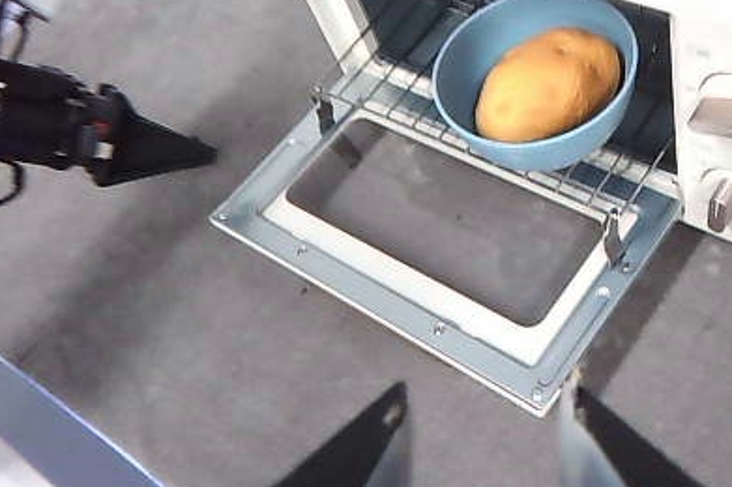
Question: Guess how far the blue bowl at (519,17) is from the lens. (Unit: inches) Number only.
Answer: 20.1

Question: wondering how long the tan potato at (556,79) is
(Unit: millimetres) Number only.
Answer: 89

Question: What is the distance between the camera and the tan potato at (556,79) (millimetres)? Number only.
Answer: 472

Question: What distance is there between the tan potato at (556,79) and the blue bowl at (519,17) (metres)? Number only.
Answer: 0.062

